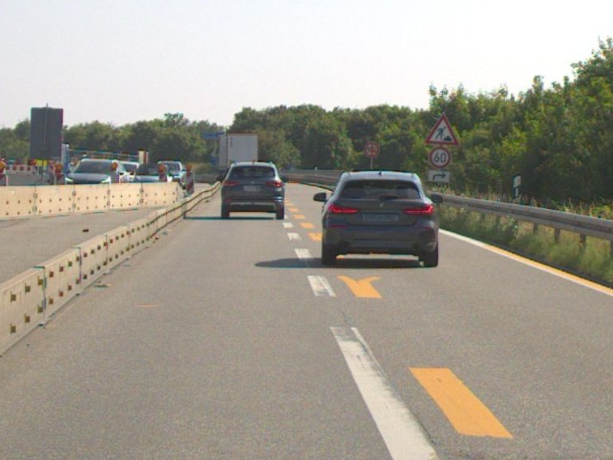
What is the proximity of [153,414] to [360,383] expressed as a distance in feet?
9.37

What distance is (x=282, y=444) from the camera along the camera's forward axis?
590 inches

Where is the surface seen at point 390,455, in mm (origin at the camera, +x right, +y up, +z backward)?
(439, -1171, -14500)

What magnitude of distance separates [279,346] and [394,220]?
18.1 metres

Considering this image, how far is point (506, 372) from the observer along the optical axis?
20.5 meters

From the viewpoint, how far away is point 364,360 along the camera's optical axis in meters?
21.5

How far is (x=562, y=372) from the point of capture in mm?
20581

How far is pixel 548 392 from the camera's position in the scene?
18.9m

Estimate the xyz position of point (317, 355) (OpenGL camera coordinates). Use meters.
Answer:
(0.09, -0.99, -22.00)

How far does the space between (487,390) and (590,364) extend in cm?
296

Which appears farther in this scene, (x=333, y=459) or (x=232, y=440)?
(x=232, y=440)

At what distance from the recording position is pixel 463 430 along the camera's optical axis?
52.4ft

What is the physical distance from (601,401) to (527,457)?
3.94 metres

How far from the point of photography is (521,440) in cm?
1557

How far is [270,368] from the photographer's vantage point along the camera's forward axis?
67.5 feet

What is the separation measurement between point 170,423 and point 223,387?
2839 mm

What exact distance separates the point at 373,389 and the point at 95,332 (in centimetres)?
629

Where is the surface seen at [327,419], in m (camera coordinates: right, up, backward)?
(0.13, -1.11, -16.35)

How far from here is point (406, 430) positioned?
15.8 m
